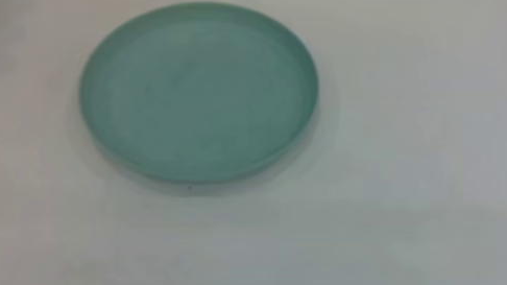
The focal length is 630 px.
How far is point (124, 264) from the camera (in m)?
0.48
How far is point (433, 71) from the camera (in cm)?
58.4
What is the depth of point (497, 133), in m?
0.55
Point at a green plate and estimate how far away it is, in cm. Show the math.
Pixel: (197, 89)
Endpoints: (79, 92), (317, 92)
Apparent size = 317 - 79 = 238 px
Actual size ≈ 20.2 cm
Distance = focal length × actual size / apparent size = 630 × 20.2 / 238 = 53.5 cm
